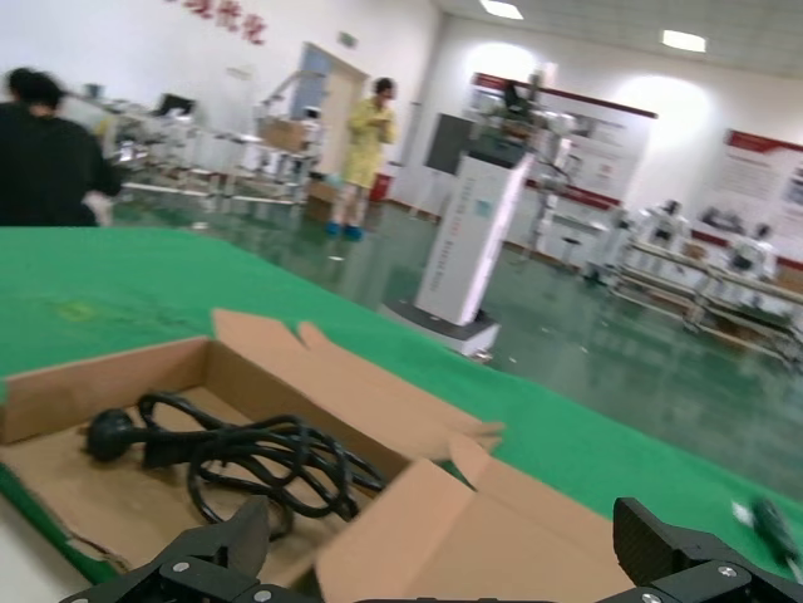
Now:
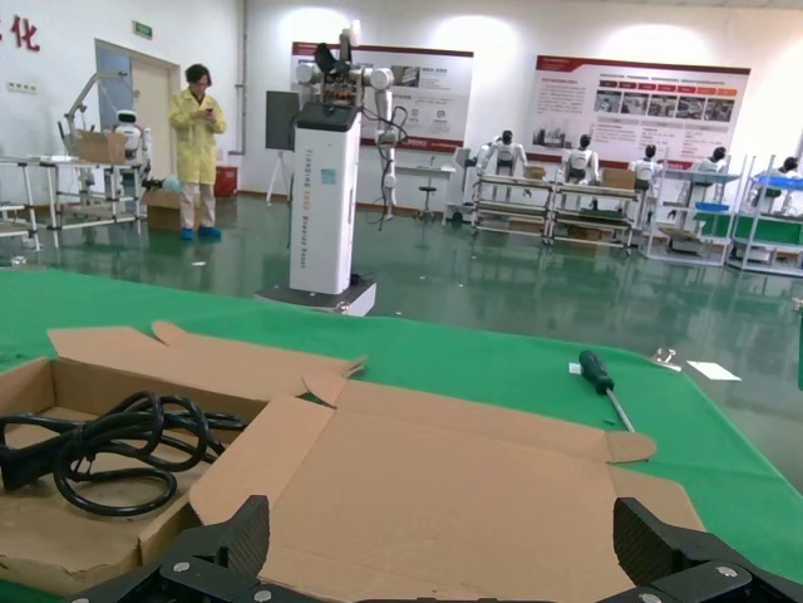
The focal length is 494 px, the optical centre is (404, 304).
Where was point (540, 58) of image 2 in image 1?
[732, 133]
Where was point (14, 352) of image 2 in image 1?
[177, 316]
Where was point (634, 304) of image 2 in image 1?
[781, 427]
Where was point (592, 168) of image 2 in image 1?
[764, 263]
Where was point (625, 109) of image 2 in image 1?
out of view
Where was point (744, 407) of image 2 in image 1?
out of view
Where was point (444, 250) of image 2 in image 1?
[572, 307]
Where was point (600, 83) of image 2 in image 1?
[797, 172]
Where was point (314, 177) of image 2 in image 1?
[468, 206]
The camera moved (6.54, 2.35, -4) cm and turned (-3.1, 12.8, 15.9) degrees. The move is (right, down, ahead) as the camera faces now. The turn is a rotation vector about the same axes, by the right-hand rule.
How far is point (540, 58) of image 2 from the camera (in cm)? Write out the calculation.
Same point in image 1: (732, 133)
Lens distortion: small
Corrected for the turn = (732, 133) rotated by (3.1, -12.8, -15.9) degrees = (543, 59)
Disparity in x = 543 - 540 = 3 px, too small to triangulate
Depth by eye ≈ 606.9 cm
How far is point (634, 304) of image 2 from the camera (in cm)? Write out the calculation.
Same point in image 1: (781, 427)
Lens distortion: small
Corrected for the turn = (781, 427) rotated by (3.1, -12.8, -15.9) degrees = (641, 306)
Disparity in x = 641 - 634 = 7 px, too small to triangulate
Depth by eye ≈ 394.8 cm
